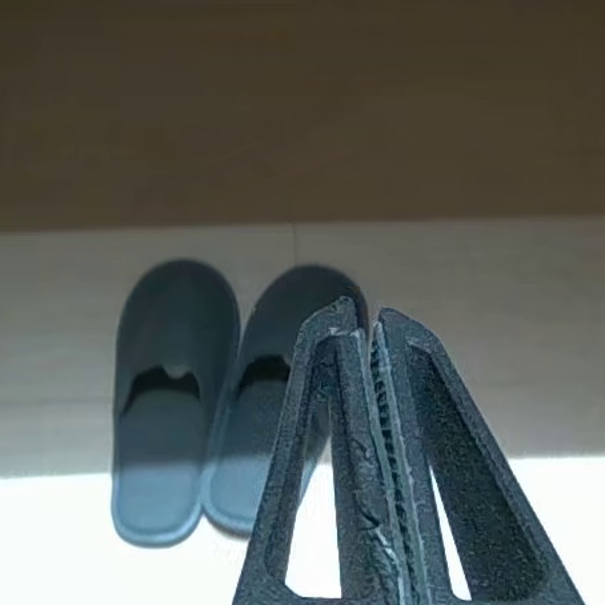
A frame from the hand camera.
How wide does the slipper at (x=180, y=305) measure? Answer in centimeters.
9.1 centimeters
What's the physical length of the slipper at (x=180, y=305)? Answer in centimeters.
26.5 centimeters
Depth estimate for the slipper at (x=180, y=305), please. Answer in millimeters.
772 millimeters
